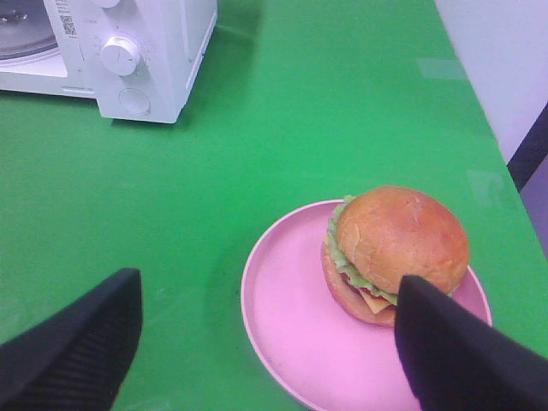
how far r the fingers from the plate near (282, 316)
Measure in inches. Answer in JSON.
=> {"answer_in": 10.4}
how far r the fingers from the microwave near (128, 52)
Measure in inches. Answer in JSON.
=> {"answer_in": 15.1}
